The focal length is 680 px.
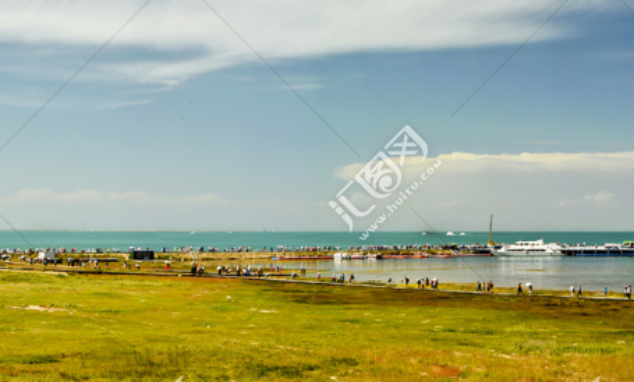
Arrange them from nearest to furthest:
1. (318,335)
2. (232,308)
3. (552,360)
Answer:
1. (552,360)
2. (318,335)
3. (232,308)

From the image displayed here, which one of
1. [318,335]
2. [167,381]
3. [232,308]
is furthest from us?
[232,308]

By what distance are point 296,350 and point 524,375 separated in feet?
51.4

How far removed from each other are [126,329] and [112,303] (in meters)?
19.2

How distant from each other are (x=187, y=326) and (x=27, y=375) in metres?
25.0

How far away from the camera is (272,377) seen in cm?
3831

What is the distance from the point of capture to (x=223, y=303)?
253 feet

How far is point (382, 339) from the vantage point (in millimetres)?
53594

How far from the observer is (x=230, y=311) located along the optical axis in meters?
70.3

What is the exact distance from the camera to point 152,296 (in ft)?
266

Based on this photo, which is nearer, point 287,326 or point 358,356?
point 358,356

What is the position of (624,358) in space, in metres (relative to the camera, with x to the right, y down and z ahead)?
(21.17, 11.59, 44.84)

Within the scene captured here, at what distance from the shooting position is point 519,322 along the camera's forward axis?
65.0 metres

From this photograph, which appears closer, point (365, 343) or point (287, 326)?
point (365, 343)

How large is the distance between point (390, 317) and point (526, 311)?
16588mm

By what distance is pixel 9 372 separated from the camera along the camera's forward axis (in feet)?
111

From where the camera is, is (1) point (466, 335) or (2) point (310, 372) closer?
(2) point (310, 372)

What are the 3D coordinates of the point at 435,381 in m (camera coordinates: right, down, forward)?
(6.78, 10.82, 38.10)

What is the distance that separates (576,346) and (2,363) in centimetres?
3827

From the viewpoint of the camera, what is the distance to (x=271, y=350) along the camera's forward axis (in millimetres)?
46669

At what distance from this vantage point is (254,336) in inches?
2108

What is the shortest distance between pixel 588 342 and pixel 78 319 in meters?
41.5

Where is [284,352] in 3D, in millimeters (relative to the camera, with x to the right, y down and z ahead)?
(-2021, 10874, 46258)
